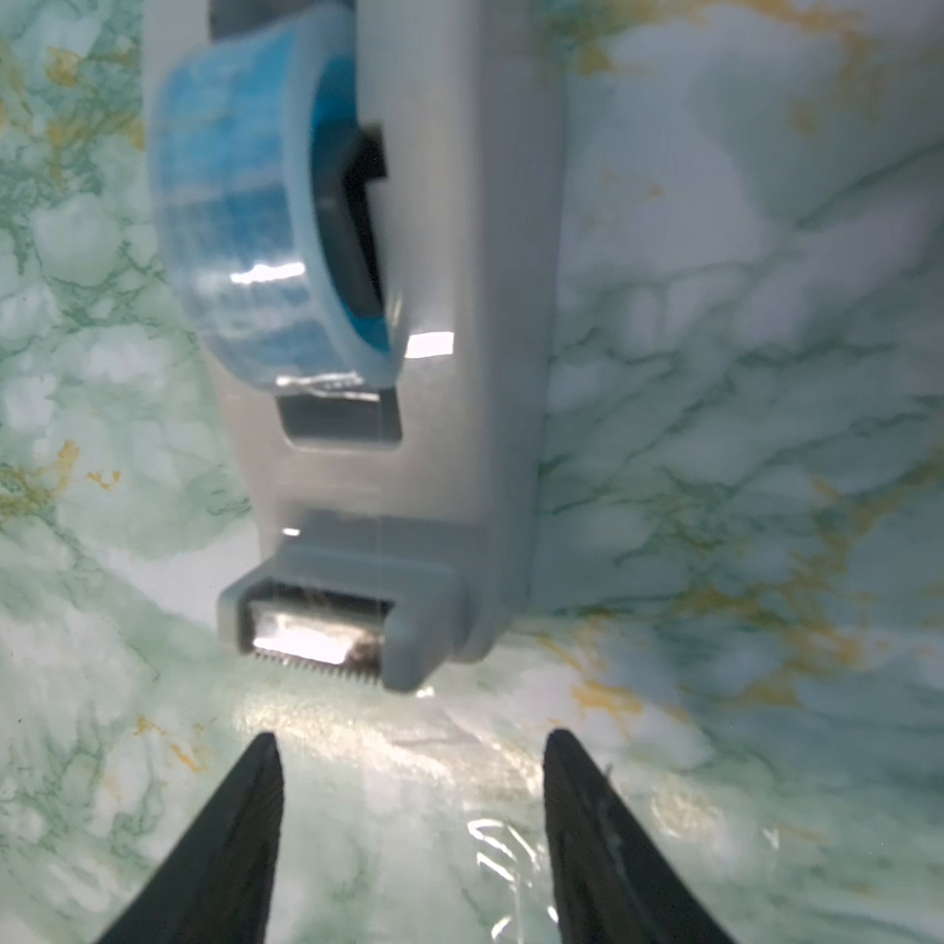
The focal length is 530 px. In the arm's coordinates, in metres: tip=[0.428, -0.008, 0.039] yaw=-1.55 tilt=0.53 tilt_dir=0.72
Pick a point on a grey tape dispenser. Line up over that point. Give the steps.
Grey tape dispenser: at (462, 410)
Where the gripper would land: (448, 685)
Offset right in the image ≈ 0.012 m
Offset up in the image ≈ 0.059 m
Image right, in the arm's axes = (cos(yaw), sin(yaw)) = (cos(-1.55), sin(-1.55)) = (0.021, -1.000)
Image up, in the arm's axes = (-sin(yaw), cos(yaw)) = (1.000, 0.021)
Move = offset right × image right + offset up × image up = 0.012 × (0.021, -1.000) + 0.059 × (1.000, 0.021) = (0.059, -0.011) m
Target = tip + move = (0.428, -0.008) + (0.059, -0.011) = (0.487, -0.019) m
Distance to move = √(0.059² + (-0.011)²) = 0.060 m
Lined up before moving (within 0.02 m)? 0.060 ≥ 0.02, so no
